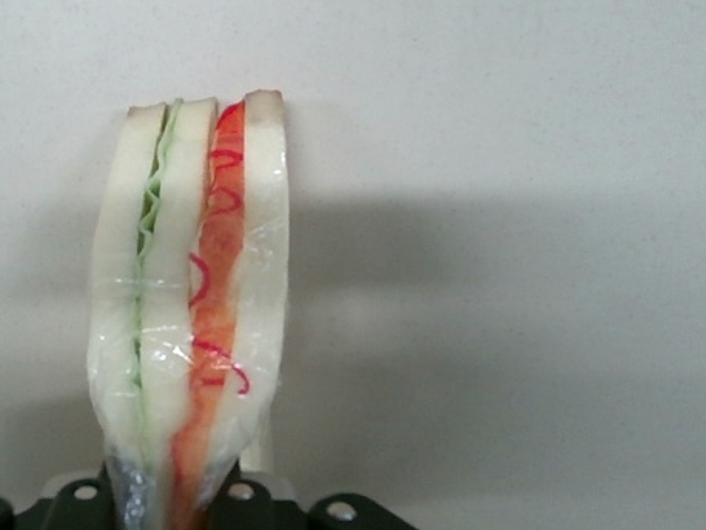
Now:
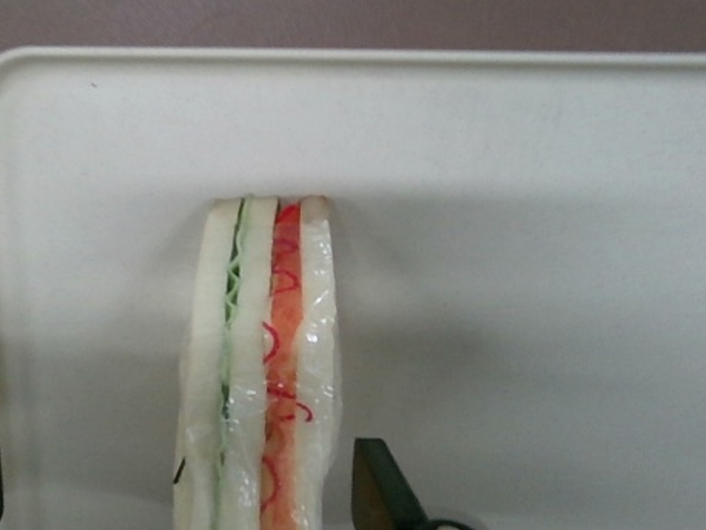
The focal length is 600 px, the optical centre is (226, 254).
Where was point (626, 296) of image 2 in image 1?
[659, 198]
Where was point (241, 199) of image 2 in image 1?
[165, 105]
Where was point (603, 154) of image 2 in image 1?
[622, 14]
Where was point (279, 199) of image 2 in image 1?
[217, 101]
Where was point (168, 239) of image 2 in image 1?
[79, 167]
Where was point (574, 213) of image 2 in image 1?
[590, 94]
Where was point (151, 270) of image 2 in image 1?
[60, 210]
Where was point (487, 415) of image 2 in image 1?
[500, 365]
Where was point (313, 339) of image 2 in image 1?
[272, 254]
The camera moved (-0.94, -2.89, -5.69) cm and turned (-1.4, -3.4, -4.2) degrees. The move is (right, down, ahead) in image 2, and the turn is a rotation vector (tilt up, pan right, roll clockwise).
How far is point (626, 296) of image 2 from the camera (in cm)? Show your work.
Match in image 1: (659, 198)
Lens distortion: small
Corrected for the turn = (659, 198) rotated by (1.4, 3.4, 4.2) degrees = (720, 215)
Disparity in x = 720 - 626 = 94 px
Pixels from centre = 720 - 226 = 494 px
Depth = (focal length · move right - pixels from centre · move ahead) / disparity = (600 · (-0.94) - 494 · (-5.69)) / 94 = (-564 - (-2810.86)) / 94 = 2246.86 / 94 = 23.9 cm
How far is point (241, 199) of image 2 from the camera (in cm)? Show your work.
Match in image 1: (165, 105)
Lens distortion: small
Corrected for the turn = (165, 105) rotated by (1.4, 3.4, 4.2) degrees = (212, 87)
Disparity in y = 87 - 199 = -112 px
Pixels from centre = 87 - 254 = -167 px
Depth = (focal length · move down - pixels from centre · move ahead) / disparity = (600 · (-2.89) - (-167) · (-5.69)) / (-112) = (-1734 - 950.23) / (-112) = -2684.23 / (-112) = 24.0 cm
